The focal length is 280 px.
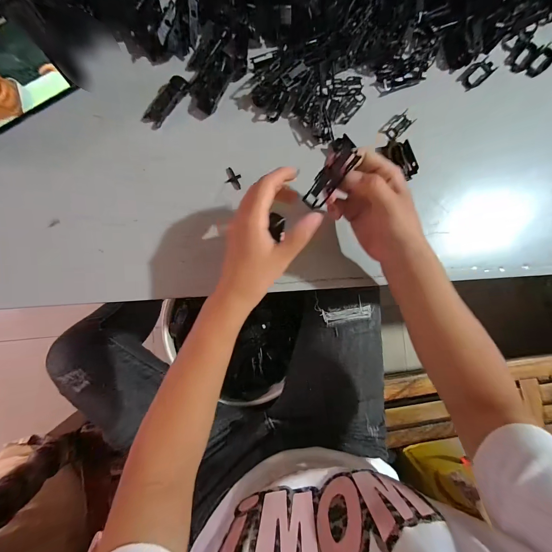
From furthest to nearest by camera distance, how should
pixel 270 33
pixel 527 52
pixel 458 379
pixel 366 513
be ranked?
pixel 527 52, pixel 270 33, pixel 458 379, pixel 366 513

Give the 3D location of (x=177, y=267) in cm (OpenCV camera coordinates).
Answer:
(-11.9, -1.0, 33.4)

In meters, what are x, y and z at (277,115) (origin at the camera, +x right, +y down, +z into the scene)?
(0.002, -0.202, 0.346)

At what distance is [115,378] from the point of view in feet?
1.412

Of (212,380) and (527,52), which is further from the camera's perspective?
(527,52)

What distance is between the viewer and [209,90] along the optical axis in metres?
0.326

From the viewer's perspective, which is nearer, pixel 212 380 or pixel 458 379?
pixel 212 380

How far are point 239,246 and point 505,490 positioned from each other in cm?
29.2

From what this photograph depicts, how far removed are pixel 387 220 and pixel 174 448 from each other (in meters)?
0.283

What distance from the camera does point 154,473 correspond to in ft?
0.776

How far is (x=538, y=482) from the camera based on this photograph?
0.681 ft

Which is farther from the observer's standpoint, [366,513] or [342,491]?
[342,491]

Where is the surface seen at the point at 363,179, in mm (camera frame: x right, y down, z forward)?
(77, -85, 244)

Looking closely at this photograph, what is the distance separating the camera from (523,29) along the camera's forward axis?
39.6 cm

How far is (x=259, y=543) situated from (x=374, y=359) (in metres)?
0.324

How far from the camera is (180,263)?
0.335 m

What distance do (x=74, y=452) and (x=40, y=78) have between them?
1.927 ft

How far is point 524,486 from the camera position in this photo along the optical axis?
0.693 ft

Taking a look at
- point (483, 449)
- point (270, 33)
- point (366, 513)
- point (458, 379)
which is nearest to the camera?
point (366, 513)

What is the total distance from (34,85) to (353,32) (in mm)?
372

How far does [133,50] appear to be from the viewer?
0.331 metres

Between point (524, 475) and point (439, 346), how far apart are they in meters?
0.118

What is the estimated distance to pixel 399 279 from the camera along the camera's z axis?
296 mm
